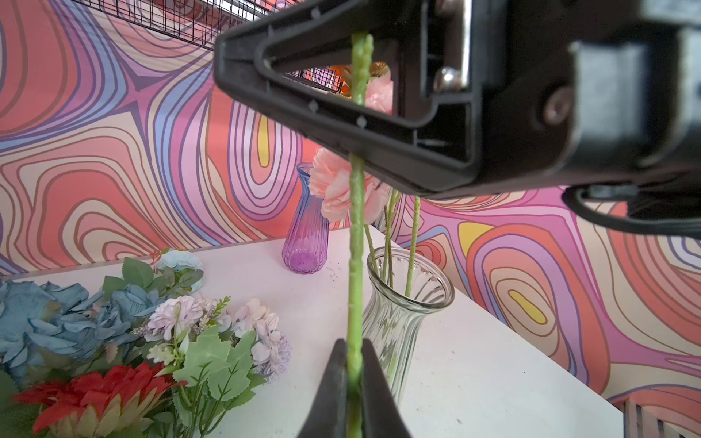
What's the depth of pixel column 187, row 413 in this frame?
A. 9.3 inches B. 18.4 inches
A.
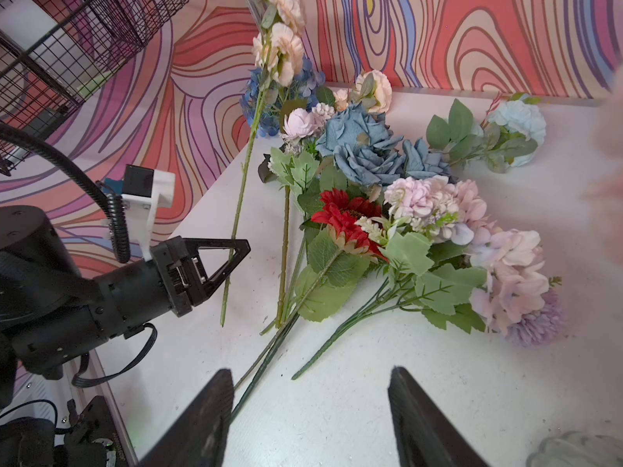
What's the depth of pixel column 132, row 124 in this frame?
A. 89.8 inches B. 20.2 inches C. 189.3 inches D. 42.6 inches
B.
